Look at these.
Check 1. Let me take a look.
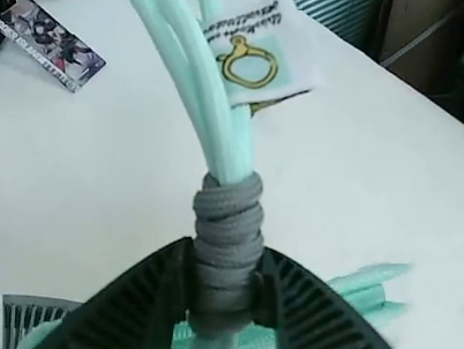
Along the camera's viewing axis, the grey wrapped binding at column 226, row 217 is 4.8 inches out.
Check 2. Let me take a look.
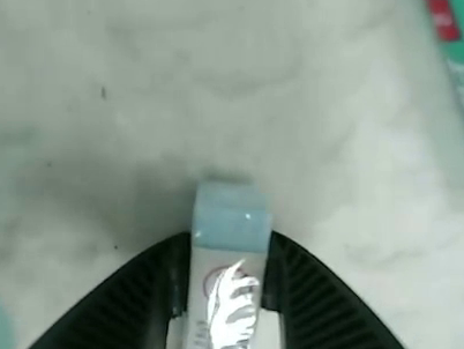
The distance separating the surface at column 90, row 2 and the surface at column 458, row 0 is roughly 3.1 inches.
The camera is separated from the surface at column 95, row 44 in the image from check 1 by 19.9 inches.
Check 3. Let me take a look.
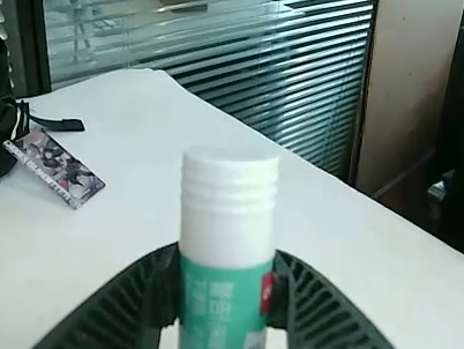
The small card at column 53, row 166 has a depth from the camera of 20.2 inches.
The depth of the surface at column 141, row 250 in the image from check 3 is 18.3 inches.
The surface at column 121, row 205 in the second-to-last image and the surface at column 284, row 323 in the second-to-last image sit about 2.2 inches from each other.
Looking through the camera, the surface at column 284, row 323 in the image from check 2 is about 4.0 inches away.
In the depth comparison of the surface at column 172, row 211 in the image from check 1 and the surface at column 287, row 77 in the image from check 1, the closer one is the surface at column 287, row 77 in the image from check 1.
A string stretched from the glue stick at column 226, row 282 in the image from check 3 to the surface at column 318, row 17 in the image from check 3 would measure 45.5 inches.
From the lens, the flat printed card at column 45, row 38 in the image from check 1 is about 18.5 inches away.
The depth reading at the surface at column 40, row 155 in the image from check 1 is 16.6 inches.
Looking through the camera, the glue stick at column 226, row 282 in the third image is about 4.8 inches away.
